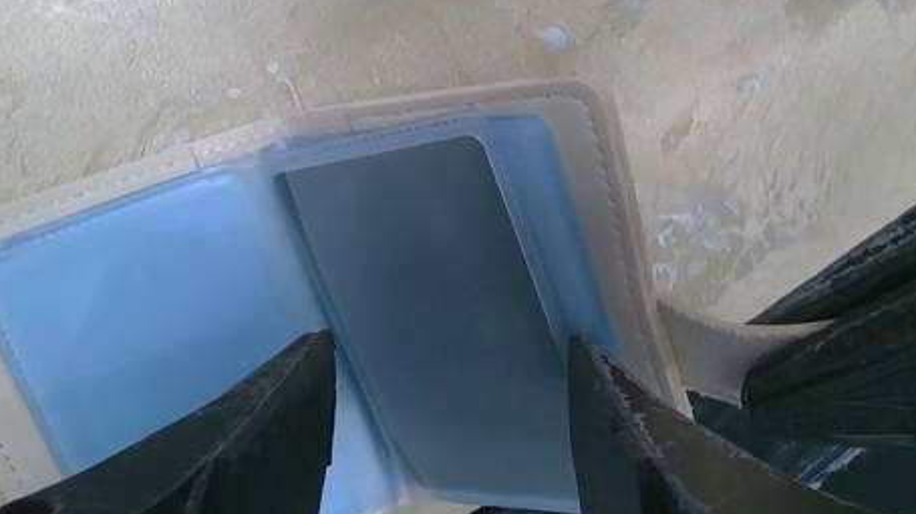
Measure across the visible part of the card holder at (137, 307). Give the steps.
True span ≈ 10.2 cm
Edges: (321, 110), (387, 510)
Span in the image = sqrt((387 - 321)^2 + (510 - 110)^2) = 405 px
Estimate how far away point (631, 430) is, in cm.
9.6
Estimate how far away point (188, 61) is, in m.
0.164
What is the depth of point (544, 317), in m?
0.152
